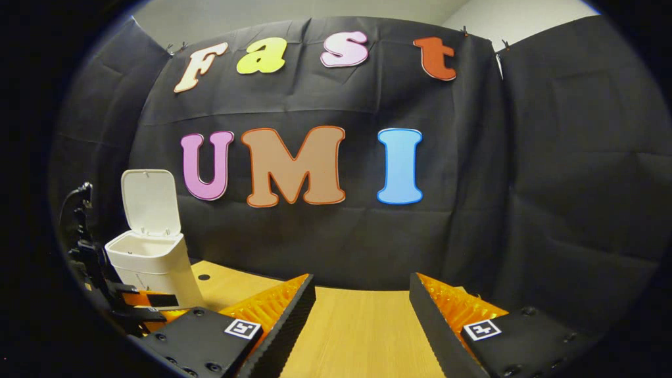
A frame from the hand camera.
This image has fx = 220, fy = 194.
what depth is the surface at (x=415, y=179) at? about 699 mm
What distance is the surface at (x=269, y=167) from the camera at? about 741 mm
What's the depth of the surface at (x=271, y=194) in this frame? about 748 mm
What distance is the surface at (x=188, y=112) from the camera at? about 745 mm
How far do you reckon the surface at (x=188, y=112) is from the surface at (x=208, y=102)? about 113 mm
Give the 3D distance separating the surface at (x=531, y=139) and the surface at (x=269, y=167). about 1015 mm
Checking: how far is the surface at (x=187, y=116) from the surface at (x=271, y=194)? about 591 mm
